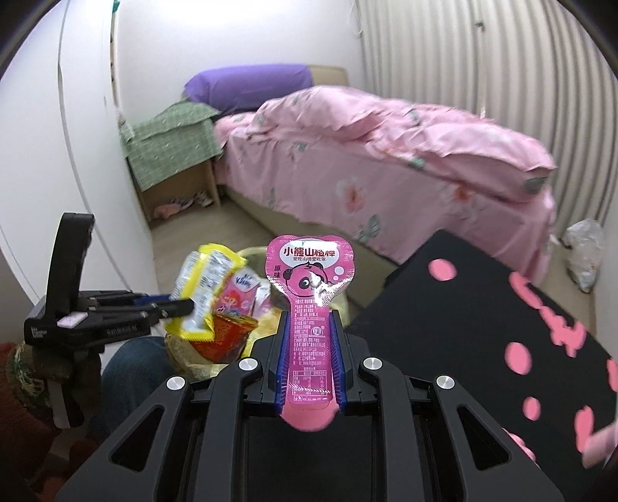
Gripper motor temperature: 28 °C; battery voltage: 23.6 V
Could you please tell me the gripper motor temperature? The gripper motor temperature is 28 °C.
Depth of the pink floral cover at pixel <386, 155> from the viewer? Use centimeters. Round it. 50
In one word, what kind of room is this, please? Bedroom
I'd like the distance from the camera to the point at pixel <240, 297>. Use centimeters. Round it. 32
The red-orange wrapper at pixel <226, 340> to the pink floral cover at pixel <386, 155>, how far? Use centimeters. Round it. 50
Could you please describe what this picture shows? A black gripper is holding a pink wrapper with a cartoon animal face above a black surface with pink spots, with another gripper, a container of wrappers and a bed in the background.
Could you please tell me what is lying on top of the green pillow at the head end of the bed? The pillow there is purple, with nothing on it.
